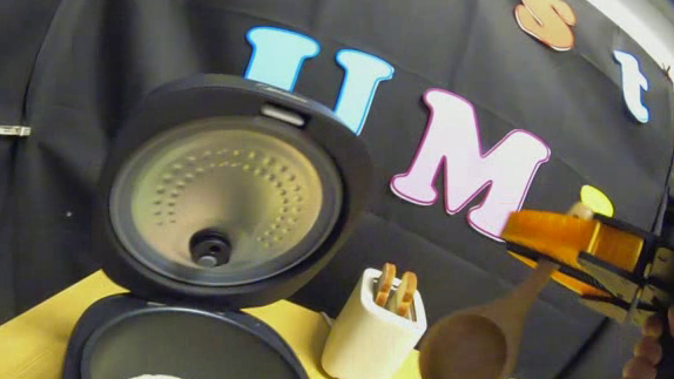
Question: Need to know the nearer one: the point at (157, 204) or the point at (383, 215). Tell me briefly.
Answer: The point at (157, 204), it seems.

Question: What's the 3D distance the point at (385, 168) to the point at (489, 171)? Round it. Tell me briefly.
Answer: About 0.26 m, straight-line.

Question: what is distance of the point at (200, 33) to the camera
Round it. Tell me briefly.
Answer: About 0.80 m from the camera.

Question: how far away is the point at (72, 308) from the point at (157, 204)
Round it. Answer in a sentence.
Answer: It comes to 0.34 m.

Question: Distance from camera to the point at (489, 171) minus distance to the point at (72, 308): what is it? Round it. Tell me briefly.
Answer: 0.41 m behind.

Question: Depth reading at the point at (345, 74)? Round it. Tell me briefly.
Answer: Roughly 0.83 m.

